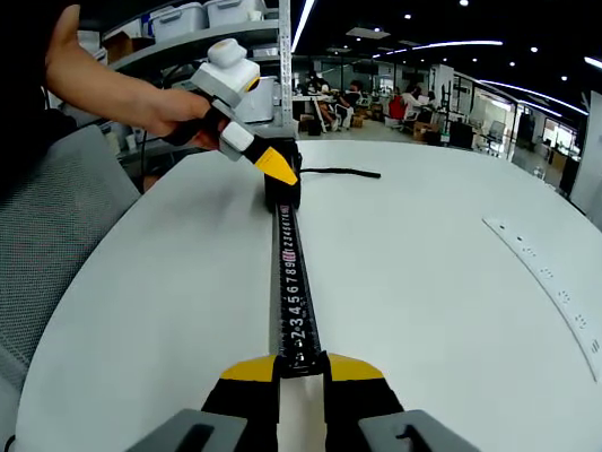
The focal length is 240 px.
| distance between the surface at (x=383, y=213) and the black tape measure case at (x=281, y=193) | 13 centimeters |
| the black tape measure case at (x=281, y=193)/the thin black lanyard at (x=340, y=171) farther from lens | the thin black lanyard |
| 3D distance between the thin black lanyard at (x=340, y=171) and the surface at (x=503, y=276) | 31 centimeters |
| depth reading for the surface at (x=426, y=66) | 456 centimeters |
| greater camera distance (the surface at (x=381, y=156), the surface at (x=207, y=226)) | the surface at (x=381, y=156) |
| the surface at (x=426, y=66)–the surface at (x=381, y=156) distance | 649 centimeters |
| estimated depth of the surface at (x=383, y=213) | 30 centimeters |
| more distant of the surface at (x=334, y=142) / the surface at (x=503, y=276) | the surface at (x=334, y=142) |
